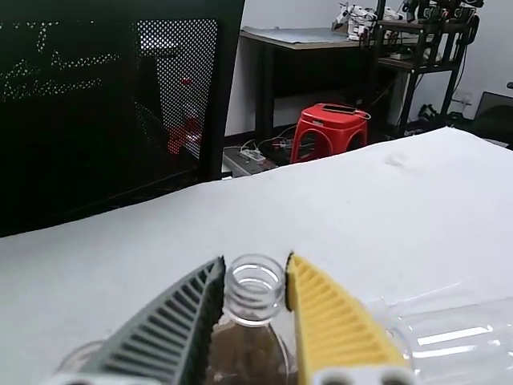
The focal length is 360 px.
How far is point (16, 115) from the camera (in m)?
0.36
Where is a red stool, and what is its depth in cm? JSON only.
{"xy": [339, 126], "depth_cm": 157.9}
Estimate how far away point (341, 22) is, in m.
1.90
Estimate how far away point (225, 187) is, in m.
0.40
